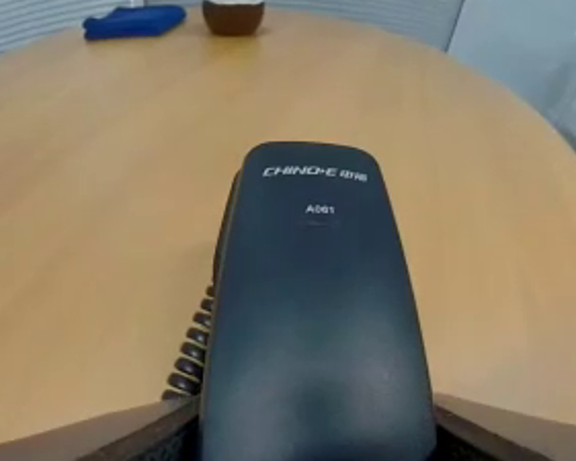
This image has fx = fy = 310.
Along the viewing direction, how far away is the tabletop near [9, 197]? I need it in inches. If it isn't there, say "can't see it".
6.8 inches
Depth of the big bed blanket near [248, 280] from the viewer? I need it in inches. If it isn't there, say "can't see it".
can't see it
Does this frame include the handset?
yes
